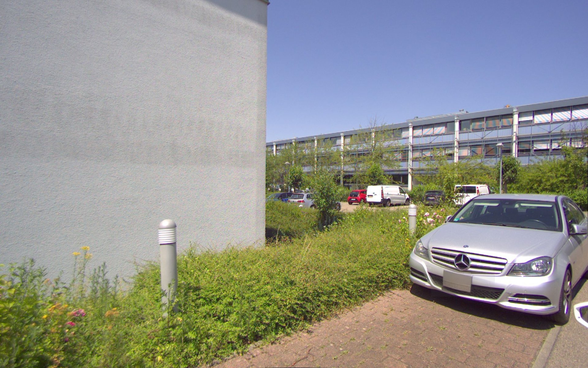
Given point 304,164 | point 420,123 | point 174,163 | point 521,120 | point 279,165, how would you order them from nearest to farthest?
point 174,163 < point 521,120 < point 420,123 < point 279,165 < point 304,164

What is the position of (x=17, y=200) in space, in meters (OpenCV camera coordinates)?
(-4.73, 0.23, 5.12)

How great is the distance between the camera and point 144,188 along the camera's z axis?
6.40m

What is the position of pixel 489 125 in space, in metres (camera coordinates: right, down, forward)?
(22.64, -6.81, 35.36)

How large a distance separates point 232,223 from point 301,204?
1090 centimetres

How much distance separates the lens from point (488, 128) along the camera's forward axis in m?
35.3

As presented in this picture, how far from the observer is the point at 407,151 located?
138 ft

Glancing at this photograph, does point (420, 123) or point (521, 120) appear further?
point (420, 123)

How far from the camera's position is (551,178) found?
2265 cm

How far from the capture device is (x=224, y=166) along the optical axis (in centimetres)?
763

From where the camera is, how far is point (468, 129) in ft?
121

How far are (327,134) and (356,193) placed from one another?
24.9 metres

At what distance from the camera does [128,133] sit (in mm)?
6189

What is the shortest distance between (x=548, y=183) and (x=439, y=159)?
36.6 ft

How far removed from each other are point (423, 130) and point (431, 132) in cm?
123

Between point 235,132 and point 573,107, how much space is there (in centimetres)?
3721

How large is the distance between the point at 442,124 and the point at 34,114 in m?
41.8

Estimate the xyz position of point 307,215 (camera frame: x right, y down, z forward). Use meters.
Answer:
(0.56, 1.43, 15.33)

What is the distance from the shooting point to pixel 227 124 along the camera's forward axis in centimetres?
764

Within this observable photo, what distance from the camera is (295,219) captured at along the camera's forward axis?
16.6m

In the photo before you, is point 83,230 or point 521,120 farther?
point 521,120

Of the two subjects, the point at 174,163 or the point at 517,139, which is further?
the point at 517,139

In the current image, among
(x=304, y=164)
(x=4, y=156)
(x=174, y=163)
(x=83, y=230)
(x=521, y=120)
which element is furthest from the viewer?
(x=304, y=164)
